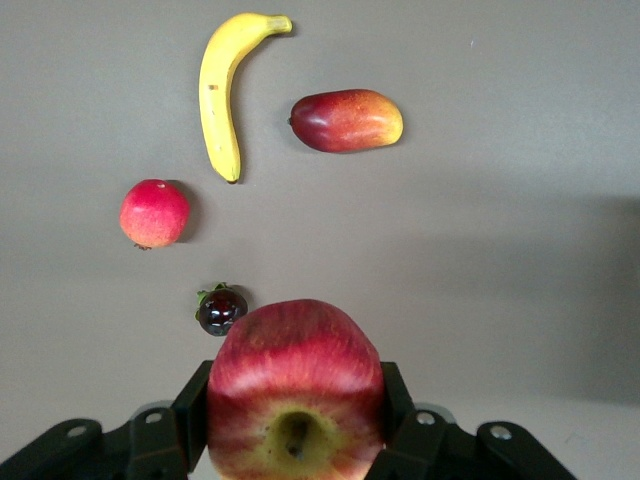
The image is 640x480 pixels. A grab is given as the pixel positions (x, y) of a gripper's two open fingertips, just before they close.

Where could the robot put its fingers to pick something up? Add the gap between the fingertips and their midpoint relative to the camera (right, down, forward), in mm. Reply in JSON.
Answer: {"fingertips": [[340, 82], [349, 160]], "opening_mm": 85, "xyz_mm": [24, -136, 432]}

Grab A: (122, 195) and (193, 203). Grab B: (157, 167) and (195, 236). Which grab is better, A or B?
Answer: A

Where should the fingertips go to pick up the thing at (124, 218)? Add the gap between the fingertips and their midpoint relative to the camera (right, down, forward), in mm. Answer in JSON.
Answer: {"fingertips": [[143, 176], [171, 248]], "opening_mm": 90, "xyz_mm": [-197, -37, 458]}

